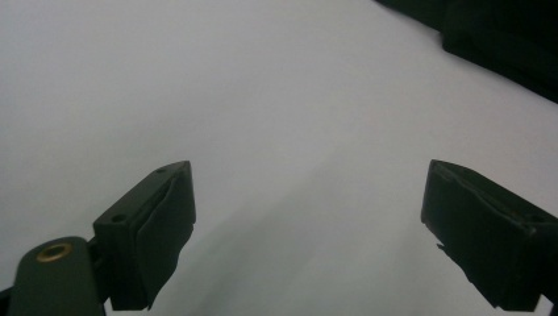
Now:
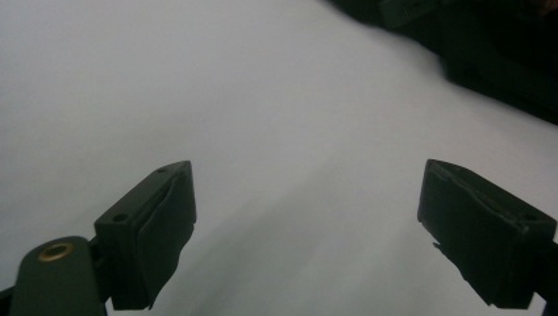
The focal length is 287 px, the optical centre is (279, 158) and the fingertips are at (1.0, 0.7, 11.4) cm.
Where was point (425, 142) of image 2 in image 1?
[429, 138]
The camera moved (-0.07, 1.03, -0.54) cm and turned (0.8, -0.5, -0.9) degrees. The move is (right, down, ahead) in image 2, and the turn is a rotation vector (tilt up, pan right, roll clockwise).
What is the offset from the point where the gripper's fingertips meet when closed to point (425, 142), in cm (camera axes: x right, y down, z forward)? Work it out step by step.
Same point in image 1: (429, 138)
Lens distortion: small
Without the rotation = (429, 138) rotated by (-0.8, 0.5, 0.9) degrees = (432, 144)
Shift in x = 432 - 425 = 7 px, too small to triangulate
Estimated depth ≈ 17.7 cm
Right of the camera = (x - centre x) × depth / focal length = (425 - 279) × 17.7 / 287 = 9.0 cm
Down from the camera = (y - centre y) × depth / focal length = (142 - 158) × 17.7 / 287 = -1.0 cm
From the fingertips = (right, down, depth) - fingertips = (9.0, -1.0, 17.7) - (1.0, 0.7, 11.4) = (8.0, -1.7, 6.3) cm
If I closed now, would that point be between the fingertips? no
